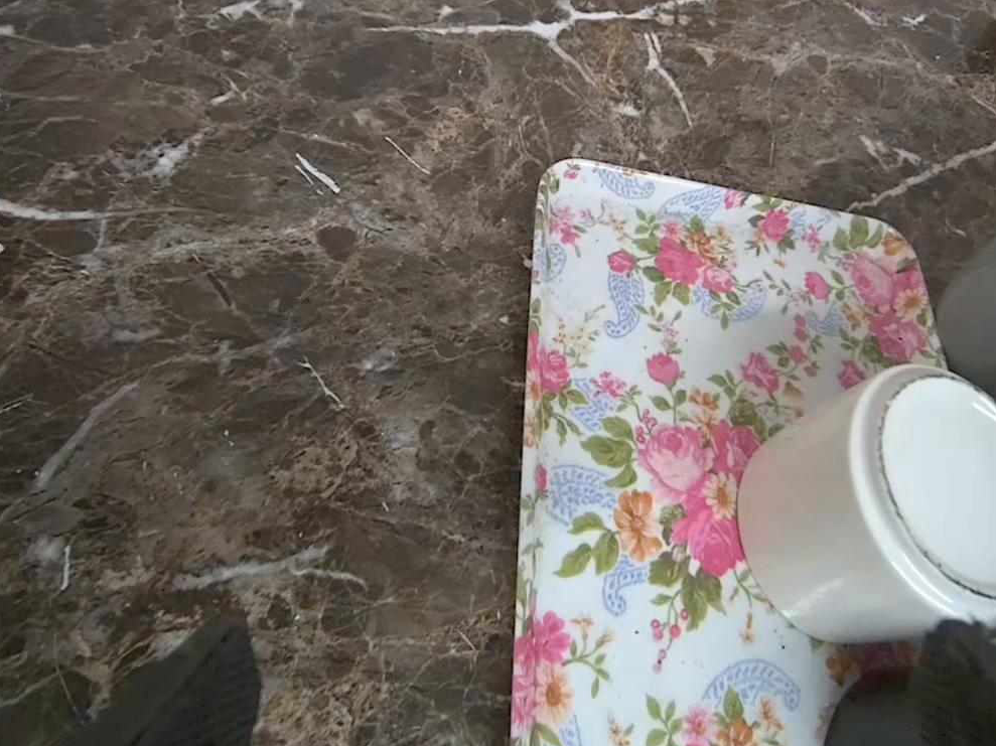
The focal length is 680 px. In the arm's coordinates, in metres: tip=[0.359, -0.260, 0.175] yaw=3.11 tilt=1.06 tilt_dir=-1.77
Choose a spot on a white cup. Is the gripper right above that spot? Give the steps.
White cup: pixel (896, 499)
Where the gripper would land: (433, 715)
Error right in the image ~ 0.126 m
Error up in the image ~ 0.052 m
Image right, in the arm's axes = (cos(yaw), sin(yaw)) = (cos(3.11), sin(3.11)) = (-1.000, 0.032)
Image up, in the arm's axes = (-sin(yaw), cos(yaw)) = (-0.032, -1.000)
Move = error right * image right + error up * image up = 0.126 * (-1.000, 0.032) + 0.052 * (-0.032, -1.000) = (-0.128, -0.048) m
Goal = tip + move = (0.359, -0.260) + (-0.128, -0.048) = (0.231, -0.308) m
Length of the move = sqrt((-0.128)**2 + (-0.048)**2) = 0.137 m
Lined up (within 0.02 m)? 0.137 >= 0.02, so no
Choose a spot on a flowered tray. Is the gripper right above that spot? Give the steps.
Flowered tray: pixel (715, 307)
Where the gripper would land: (433, 715)
Error right in the image ~ 0.117 m
Error up in the image ~ 0.161 m
Image right, in the arm's axes = (cos(yaw), sin(yaw)) = (cos(3.11), sin(3.11)) = (-1.000, 0.032)
Image up, in the arm's axes = (-sin(yaw), cos(yaw)) = (-0.032, -1.000)
Move = error right * image right + error up * image up = 0.117 * (-1.000, 0.032) + 0.161 * (-0.032, -1.000) = (-0.122, -0.157) m
Goal = tip + move = (0.359, -0.260) + (-0.122, -0.157) = (0.237, -0.417) m
Length of the move = sqrt((-0.122)**2 + (-0.157)**2) = 0.199 m
Lined up (within 0.02 m)? 0.199 >= 0.02, so no
